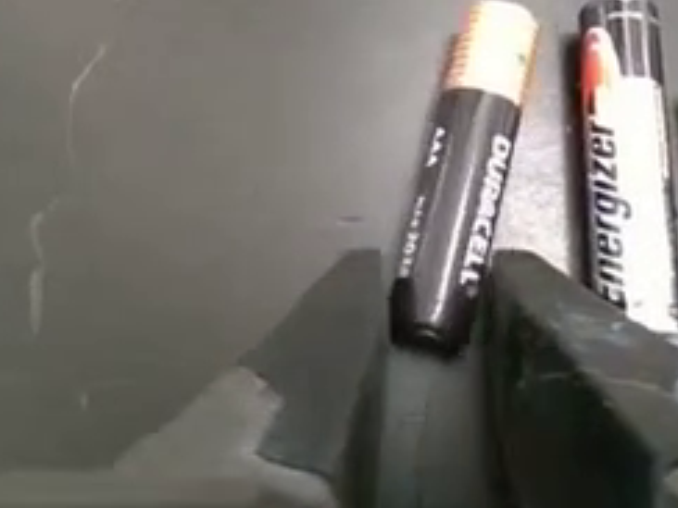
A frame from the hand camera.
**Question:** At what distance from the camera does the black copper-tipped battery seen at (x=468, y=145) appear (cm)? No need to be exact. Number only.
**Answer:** 11

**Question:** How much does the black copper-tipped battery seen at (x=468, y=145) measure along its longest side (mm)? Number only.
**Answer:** 43

